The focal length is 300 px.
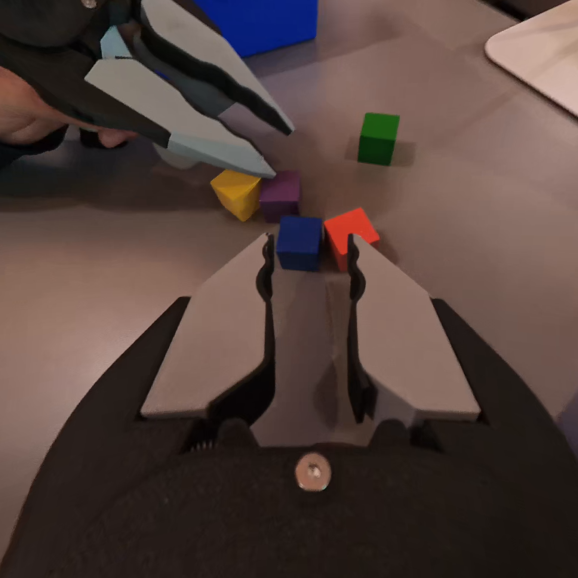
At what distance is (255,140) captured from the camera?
245 millimetres

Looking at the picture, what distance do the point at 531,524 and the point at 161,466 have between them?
0.058 metres

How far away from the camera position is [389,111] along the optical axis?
238mm

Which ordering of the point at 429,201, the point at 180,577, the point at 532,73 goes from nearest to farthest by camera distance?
the point at 180,577
the point at 429,201
the point at 532,73

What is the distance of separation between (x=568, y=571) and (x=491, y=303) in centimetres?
15.8

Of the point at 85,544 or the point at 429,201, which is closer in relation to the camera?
the point at 85,544

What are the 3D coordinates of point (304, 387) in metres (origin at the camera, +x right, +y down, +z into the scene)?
(0.010, 0.053, 0.171)

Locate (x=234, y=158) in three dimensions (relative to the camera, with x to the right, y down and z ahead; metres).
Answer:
(-0.031, -0.077, 0.174)

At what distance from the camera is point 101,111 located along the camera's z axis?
14.2 centimetres

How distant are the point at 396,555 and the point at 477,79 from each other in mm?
334

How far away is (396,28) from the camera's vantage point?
0.279 meters

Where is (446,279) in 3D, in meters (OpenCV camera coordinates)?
(0.099, -0.007, 0.180)

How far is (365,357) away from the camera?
0.075 m

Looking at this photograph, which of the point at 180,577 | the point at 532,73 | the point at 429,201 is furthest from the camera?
the point at 532,73

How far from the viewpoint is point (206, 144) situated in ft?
0.535

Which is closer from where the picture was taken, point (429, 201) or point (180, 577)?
point (180, 577)

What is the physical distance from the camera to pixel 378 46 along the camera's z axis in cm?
27.2

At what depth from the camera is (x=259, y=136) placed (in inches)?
9.70

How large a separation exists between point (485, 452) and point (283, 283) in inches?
5.84

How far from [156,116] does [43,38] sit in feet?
0.158

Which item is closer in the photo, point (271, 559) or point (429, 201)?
point (271, 559)

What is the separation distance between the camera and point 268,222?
0.694 feet

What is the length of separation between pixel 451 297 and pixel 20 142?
0.300 m
